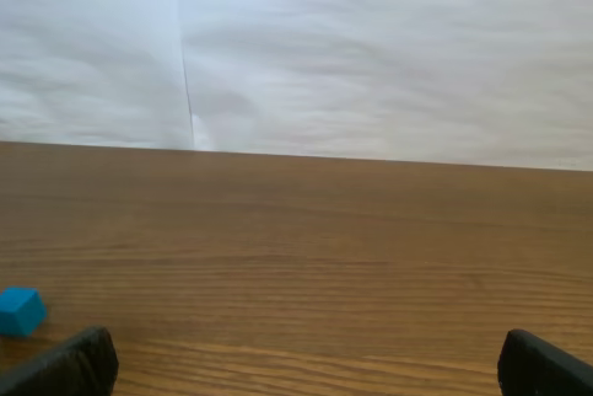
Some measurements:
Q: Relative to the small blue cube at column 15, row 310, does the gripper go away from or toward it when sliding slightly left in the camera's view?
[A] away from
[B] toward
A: B
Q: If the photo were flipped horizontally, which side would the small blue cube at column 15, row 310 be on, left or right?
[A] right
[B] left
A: A
